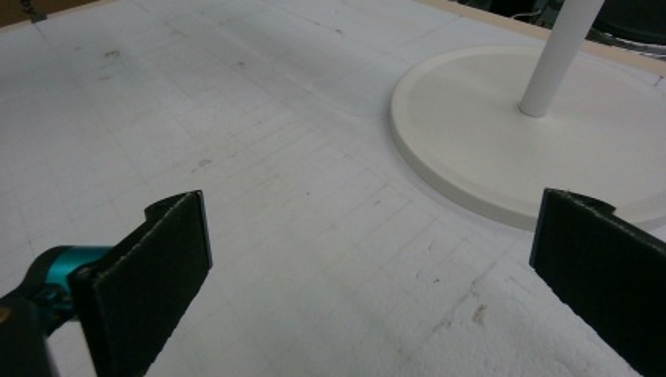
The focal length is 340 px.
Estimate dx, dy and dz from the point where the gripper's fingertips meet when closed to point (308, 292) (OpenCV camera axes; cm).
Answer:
(-2.1, 4.7, 6.1)

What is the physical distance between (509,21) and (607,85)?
0.504 ft

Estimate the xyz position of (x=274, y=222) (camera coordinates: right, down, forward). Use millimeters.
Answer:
(-35, 21, 205)

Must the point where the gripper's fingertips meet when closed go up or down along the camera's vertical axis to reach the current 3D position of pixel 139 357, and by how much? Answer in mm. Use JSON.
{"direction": "down", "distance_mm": 23}

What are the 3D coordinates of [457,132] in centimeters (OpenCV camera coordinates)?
(8.7, -3.8, 23.6)

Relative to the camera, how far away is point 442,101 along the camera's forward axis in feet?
0.858

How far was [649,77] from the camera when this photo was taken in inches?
11.24

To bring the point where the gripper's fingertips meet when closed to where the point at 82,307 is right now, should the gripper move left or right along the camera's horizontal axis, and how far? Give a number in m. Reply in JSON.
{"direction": "left", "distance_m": 0.045}

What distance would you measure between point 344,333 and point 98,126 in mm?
265

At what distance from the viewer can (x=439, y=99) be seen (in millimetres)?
264

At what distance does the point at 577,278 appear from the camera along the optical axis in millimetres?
81

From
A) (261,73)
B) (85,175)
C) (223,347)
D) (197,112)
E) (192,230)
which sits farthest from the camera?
(261,73)

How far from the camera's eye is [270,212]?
21.0cm

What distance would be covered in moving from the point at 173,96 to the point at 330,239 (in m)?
0.214

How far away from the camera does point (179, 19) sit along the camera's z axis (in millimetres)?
432

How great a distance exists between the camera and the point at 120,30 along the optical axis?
41.7cm

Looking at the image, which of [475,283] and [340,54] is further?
[340,54]

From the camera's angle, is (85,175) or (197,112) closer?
(85,175)

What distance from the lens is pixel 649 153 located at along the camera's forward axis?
21.3cm

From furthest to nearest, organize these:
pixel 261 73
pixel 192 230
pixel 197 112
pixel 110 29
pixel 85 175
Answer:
1. pixel 110 29
2. pixel 261 73
3. pixel 197 112
4. pixel 85 175
5. pixel 192 230

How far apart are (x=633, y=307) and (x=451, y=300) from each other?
0.103m

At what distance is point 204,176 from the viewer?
0.235 metres

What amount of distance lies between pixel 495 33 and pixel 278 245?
328 millimetres

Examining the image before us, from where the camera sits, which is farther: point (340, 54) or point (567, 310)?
point (340, 54)

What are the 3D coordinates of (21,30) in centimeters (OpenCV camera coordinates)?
(-39.6, -20.1, 43.3)

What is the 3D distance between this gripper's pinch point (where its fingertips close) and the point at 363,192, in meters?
0.106

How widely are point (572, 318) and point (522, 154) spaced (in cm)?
10.3
